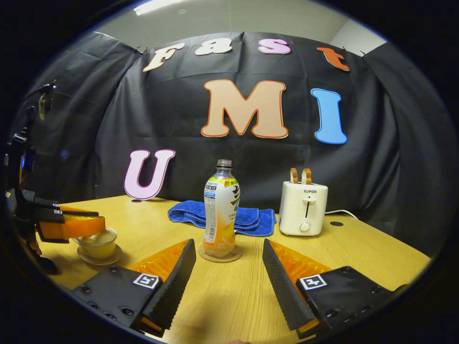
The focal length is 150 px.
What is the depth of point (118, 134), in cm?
64.6
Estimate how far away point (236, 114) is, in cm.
61.3
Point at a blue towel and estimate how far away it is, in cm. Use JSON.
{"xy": [255, 221], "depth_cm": 45.6}
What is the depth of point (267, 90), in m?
0.578
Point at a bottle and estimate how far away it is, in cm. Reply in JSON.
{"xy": [221, 192], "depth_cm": 24.2}
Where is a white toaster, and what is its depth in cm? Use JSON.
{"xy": [303, 196], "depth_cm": 36.7}
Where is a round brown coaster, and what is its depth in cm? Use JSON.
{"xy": [234, 256], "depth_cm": 27.9}
